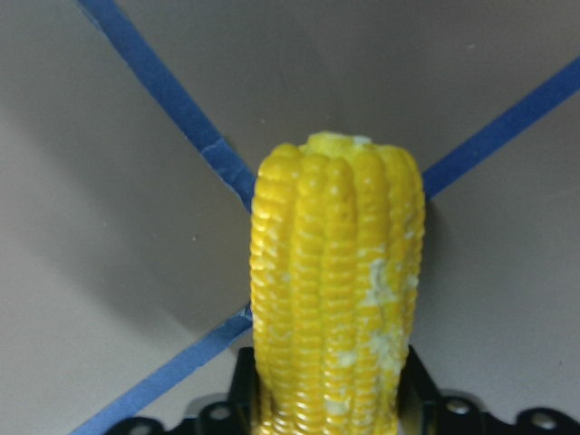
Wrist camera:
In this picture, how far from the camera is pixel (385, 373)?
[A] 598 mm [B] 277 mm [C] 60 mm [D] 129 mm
D
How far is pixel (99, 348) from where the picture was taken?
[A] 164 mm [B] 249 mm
A
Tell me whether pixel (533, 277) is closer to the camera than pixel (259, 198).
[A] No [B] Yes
A
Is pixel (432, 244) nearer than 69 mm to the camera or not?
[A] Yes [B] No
B
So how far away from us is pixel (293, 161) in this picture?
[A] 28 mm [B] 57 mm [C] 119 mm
C
